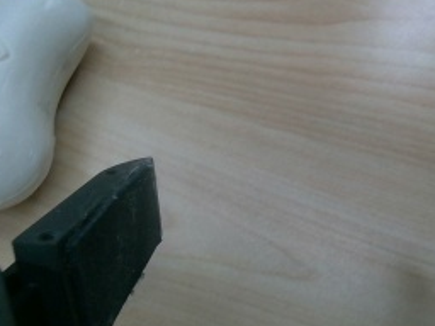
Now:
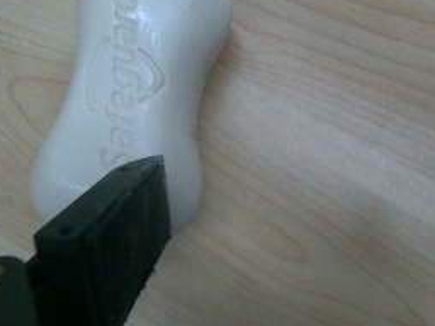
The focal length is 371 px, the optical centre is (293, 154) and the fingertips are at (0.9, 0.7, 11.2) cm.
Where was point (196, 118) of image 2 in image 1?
[53, 101]
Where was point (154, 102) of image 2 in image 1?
out of view
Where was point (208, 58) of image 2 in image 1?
[64, 48]
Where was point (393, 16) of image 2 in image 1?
[249, 21]
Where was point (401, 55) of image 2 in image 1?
[258, 45]
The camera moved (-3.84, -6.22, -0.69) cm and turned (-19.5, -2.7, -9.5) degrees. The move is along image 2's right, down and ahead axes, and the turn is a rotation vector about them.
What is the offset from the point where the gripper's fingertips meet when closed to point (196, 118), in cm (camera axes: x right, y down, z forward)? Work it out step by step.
Same point in image 1: (53, 101)
Lens distortion: small
With the camera's turn undone = (53, 101) rotated by (19.5, 2.7, 9.5) degrees = (71, -80)
Disparity in y = -80 − 118 = -198 px
Pixels from centre = -80 − 154 = -234 px
Depth = (focal length × move down − pixels from centre × move ahead) / disparity = (371 × (-6.22) − (-234) × (-0.69)) / (-198) = (-2307.62 − 161.46) / (-198) = -2469.08 / (-198) = 12.5 cm
Right of the camera = (x − centre x) × depth / focal length = (196 − 293) × 12.5 / 371 = -3.3 cm
Down from the camera = (y − centre y) × depth / focal length = (118 − 154) × 12.5 / 371 = -1.2 cm
From the fingertips = (right, down, depth) − fingertips = (-3.3, -1.2, 12.5) − (0.9, 0.7, 11.2) = (-4.2, -1.9, 1.3) cm
Is that point where the fingertips would close? no
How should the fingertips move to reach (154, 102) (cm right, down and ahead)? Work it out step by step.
Same point in image 1: out of view, so can't triangulate
Estimated depth ≈ 10.7 cm
Right of the camera = (x − centre x) × depth / focal length = (154 − 293) × 10.7 / 371 = -4.0 cm
Down from the camera = (y − centre y) × depth / focal length = (102 − 154) × 10.7 / 371 = -1.5 cm
From the fingertips = (right, down, depth) − fingertips = (-4.0, -1.5, 10.7) − (0.9, 0.7, 11.2) = (-4.9, -2.2, -0.5) cm
Is that point where the fingertips would close? no
